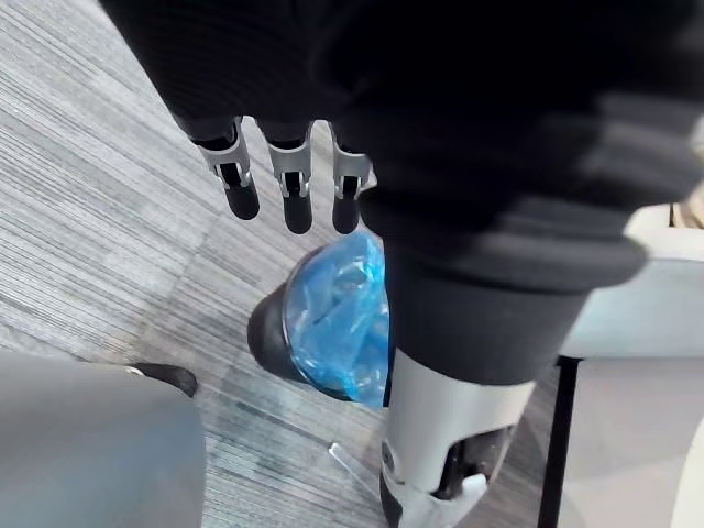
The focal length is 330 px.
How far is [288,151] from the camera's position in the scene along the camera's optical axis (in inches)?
5.26

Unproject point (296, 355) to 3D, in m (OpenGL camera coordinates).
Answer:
(-0.078, -0.100, -0.405)

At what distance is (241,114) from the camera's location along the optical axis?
0.085m

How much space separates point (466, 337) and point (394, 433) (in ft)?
0.135

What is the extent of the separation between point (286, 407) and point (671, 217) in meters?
0.843

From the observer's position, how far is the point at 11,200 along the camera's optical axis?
1.557ft

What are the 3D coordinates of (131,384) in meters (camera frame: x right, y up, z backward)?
(-0.111, -0.053, -0.161)

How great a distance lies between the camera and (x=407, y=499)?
0.097m

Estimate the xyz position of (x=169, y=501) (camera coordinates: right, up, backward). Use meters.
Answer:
(-0.077, -0.092, -0.133)

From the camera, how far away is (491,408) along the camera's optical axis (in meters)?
0.076

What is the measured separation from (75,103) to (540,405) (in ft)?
3.986

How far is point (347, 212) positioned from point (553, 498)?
1081 mm

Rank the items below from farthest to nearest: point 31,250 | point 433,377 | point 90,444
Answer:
1. point 31,250
2. point 90,444
3. point 433,377

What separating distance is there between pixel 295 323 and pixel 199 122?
334 mm

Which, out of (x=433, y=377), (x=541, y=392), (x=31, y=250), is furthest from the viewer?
(x=541, y=392)

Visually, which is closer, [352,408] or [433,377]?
[433,377]

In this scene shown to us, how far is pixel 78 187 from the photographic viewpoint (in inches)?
20.31

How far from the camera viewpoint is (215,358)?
1.855 feet

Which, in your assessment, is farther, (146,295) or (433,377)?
(146,295)

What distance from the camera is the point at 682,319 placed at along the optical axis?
58.5 cm

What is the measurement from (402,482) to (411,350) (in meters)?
0.047

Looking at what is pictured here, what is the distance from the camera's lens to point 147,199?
1.834ft

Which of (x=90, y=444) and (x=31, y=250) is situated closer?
(x=90, y=444)
